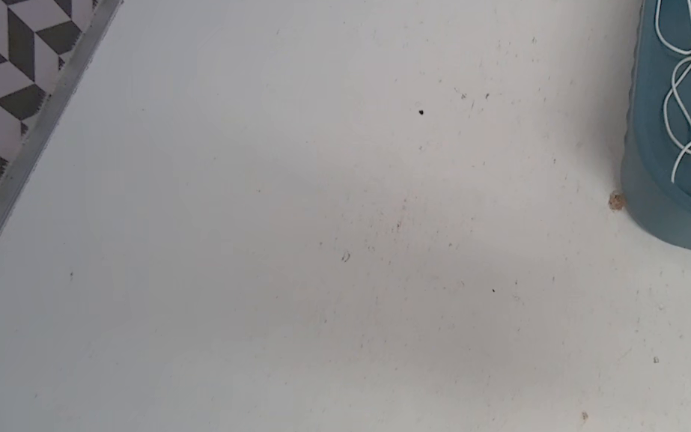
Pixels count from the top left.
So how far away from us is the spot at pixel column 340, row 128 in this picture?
33.1 cm

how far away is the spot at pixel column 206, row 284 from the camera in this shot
30.7 cm

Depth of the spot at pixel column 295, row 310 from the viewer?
29.1 cm

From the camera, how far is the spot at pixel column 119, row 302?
31.2 cm

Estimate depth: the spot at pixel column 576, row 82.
31.6 cm

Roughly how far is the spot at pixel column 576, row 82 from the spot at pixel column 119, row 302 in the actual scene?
29.5 cm

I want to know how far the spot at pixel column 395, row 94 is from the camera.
33.5 cm

